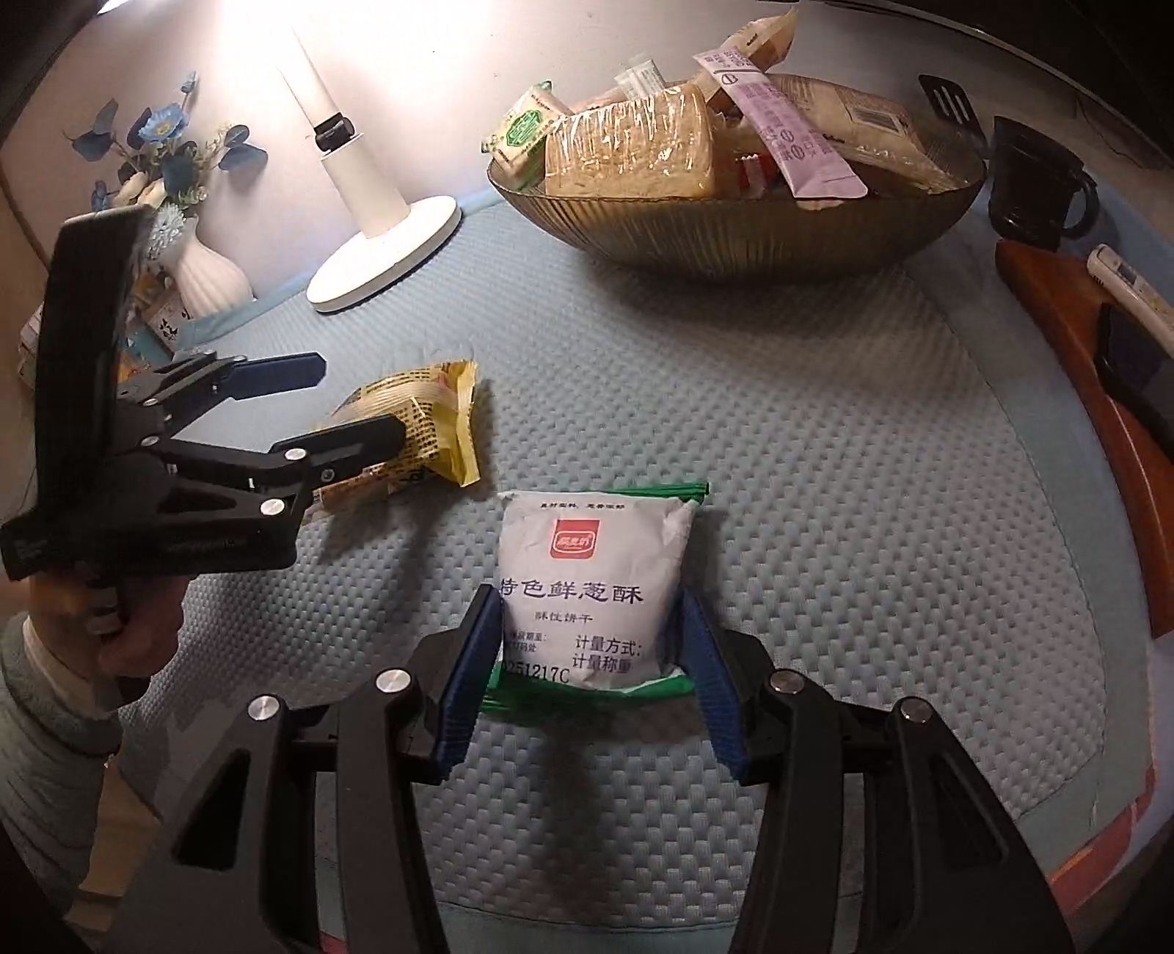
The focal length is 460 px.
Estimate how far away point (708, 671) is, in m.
0.089
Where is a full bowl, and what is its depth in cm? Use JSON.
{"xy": [734, 235], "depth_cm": 13.7}
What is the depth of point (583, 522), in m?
0.123
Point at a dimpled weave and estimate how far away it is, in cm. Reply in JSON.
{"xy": [844, 456], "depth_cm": 13.9}
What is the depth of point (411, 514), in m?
0.177
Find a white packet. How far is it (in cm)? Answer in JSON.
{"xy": [595, 580], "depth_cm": 11.2}
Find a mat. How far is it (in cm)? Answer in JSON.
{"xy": [808, 441], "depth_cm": 14.6}
